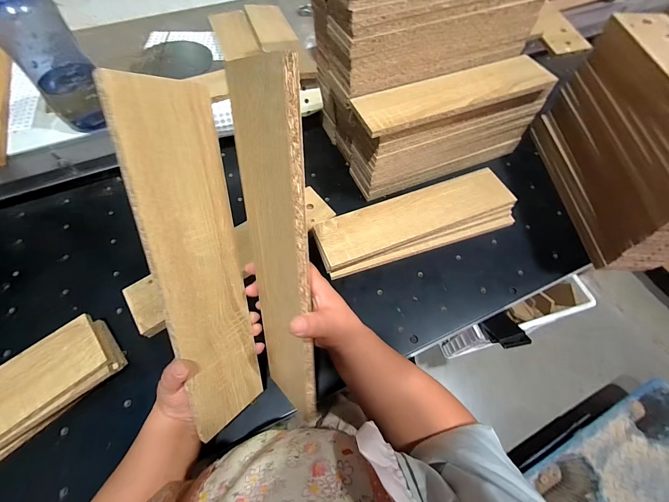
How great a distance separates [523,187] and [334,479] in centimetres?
64.8

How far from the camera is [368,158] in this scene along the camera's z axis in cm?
55.0

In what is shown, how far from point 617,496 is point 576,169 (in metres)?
1.14

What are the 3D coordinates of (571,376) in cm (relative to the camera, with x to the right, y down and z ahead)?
(111.0, 58.6, 137.4)

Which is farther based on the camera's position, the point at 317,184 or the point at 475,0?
the point at 317,184

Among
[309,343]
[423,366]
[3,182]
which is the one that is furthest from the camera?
[423,366]

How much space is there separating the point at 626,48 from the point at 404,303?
1.758 ft

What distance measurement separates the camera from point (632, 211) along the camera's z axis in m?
0.46

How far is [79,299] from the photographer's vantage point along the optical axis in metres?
0.51

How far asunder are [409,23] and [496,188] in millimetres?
319

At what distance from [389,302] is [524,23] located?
55.3 cm

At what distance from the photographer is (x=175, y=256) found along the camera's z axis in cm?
28.1

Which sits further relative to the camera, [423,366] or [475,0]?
[423,366]

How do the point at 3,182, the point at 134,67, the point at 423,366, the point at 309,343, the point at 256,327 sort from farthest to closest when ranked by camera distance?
the point at 423,366
the point at 134,67
the point at 3,182
the point at 256,327
the point at 309,343

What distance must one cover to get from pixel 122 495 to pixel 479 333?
1.02 meters

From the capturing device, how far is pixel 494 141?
623mm

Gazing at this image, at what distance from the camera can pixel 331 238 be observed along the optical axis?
0.51 meters

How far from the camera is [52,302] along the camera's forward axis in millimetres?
508

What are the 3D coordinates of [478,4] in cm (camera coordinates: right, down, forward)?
(23.0, -39.4, 47.0)

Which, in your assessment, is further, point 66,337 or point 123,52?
point 123,52

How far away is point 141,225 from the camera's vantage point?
25.7cm

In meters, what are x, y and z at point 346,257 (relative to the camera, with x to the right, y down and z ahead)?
(0.021, 0.011, 0.494)

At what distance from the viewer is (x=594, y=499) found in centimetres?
96.9
